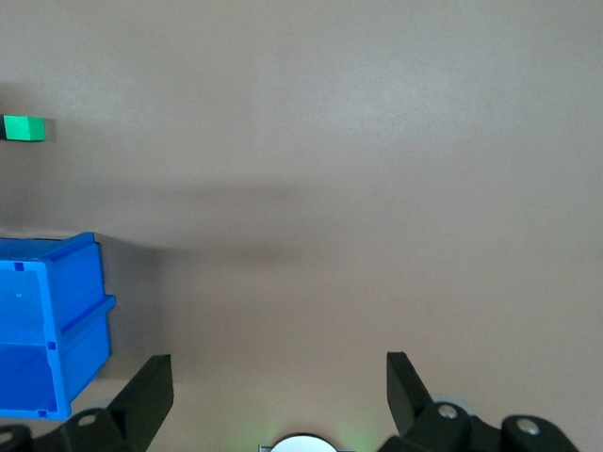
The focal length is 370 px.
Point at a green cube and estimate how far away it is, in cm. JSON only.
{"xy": [22, 127], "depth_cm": 54.5}
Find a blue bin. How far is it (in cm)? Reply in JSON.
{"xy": [55, 305], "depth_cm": 50.3}
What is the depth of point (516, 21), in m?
0.50
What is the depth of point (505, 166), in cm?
54.6
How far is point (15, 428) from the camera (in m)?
0.10
